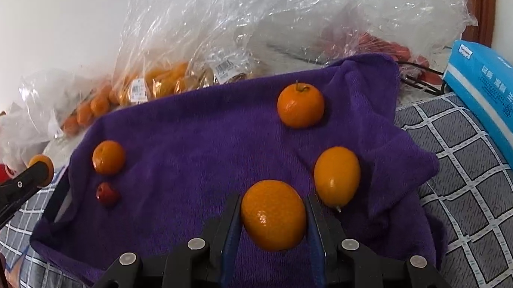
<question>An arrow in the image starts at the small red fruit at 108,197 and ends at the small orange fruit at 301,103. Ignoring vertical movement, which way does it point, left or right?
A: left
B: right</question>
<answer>B</answer>
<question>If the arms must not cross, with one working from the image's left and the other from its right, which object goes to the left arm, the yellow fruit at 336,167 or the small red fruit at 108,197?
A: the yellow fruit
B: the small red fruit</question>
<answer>B</answer>
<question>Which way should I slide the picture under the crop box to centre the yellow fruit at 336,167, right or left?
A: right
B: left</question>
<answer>B</answer>
